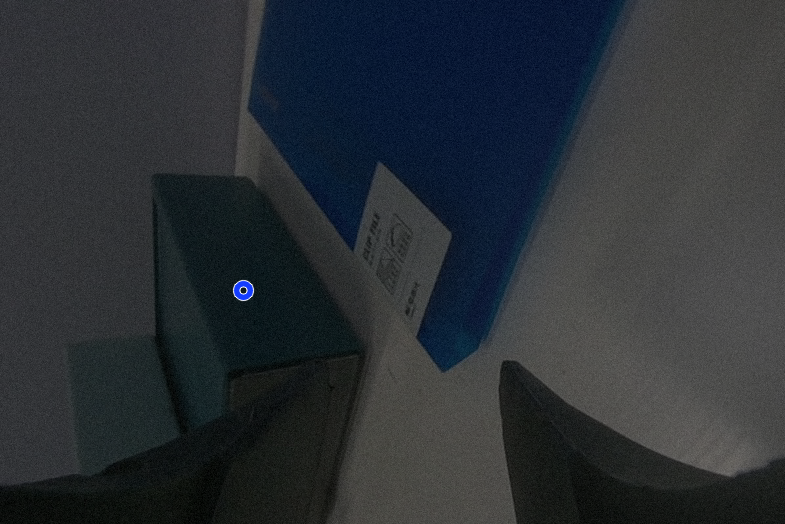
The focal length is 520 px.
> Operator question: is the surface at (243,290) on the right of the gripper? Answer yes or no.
No
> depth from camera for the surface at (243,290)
About 31.3 cm
